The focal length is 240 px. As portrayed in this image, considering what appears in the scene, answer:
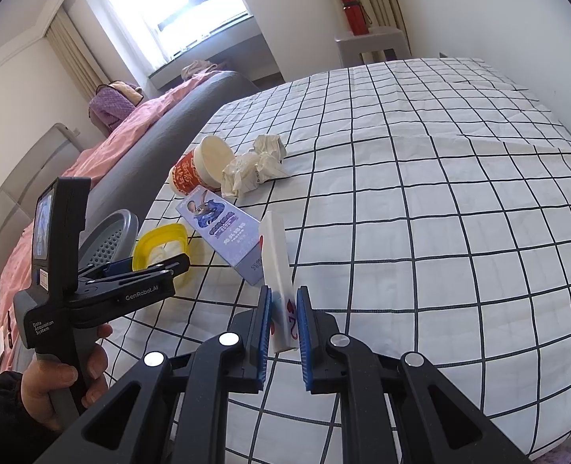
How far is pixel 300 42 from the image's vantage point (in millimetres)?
1470

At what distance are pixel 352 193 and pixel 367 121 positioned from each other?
13.6cm

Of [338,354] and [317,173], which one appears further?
[317,173]

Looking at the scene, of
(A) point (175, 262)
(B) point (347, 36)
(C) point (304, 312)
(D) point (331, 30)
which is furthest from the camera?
(D) point (331, 30)

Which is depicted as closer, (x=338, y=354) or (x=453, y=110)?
(x=338, y=354)

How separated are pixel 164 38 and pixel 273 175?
123.91 inches

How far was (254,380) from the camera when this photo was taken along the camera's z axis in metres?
0.063

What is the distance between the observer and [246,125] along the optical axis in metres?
0.442

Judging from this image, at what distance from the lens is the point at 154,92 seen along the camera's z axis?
2.115m

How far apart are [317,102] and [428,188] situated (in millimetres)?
283

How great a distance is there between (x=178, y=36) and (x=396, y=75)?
2.908 metres

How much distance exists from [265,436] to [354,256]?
0.147m

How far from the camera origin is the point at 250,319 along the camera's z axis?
0.091 m

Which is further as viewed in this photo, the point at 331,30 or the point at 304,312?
the point at 331,30

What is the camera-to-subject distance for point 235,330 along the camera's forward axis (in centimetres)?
8.5

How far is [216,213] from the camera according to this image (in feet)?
0.763

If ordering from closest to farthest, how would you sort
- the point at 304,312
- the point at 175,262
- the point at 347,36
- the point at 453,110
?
the point at 304,312 → the point at 175,262 → the point at 453,110 → the point at 347,36

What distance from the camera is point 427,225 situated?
6.75 inches

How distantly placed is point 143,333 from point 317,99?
1.489 feet

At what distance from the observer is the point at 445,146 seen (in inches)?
8.28

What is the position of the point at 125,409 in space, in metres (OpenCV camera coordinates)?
(-0.046, 0.050, 0.044)

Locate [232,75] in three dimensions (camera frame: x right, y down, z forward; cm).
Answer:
(-25.8, -76.8, 100.1)

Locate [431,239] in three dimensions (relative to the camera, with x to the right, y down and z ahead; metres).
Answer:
(0.112, 0.005, 0.163)
